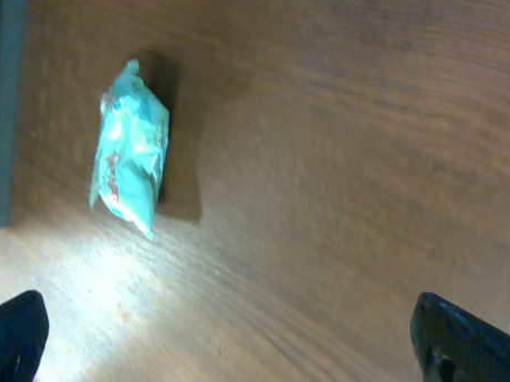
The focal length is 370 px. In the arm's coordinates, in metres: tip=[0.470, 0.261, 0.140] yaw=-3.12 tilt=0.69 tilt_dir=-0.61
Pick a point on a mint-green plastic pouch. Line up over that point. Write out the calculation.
Mint-green plastic pouch: pixel (130, 158)
Going straight down, the gripper lands at: (360, 230)
Error right in the picture ≈ -0.159 m
Error up in the picture ≈ 0.041 m
Picture right, in the arm's axes = (cos(yaw), sin(yaw)) = (cos(-3.12), sin(-3.12)) = (-1.000, -0.022)
Picture up, in the arm's axes = (-sin(yaw), cos(yaw)) = (0.022, -1.000)
Move = error right × picture right + error up × picture up = -0.159 × (-1.000, -0.022) + 0.041 × (0.022, -1.000) = (0.160, -0.038) m
Goal = tip + move = (0.470, 0.261) + (0.160, -0.038) = (0.630, 0.223) m
Distance to move = √(0.160² + (-0.038)²) = 0.164 m
Lined up to begin with (within 0.02 m)? 0.164 ≥ 0.02, so no
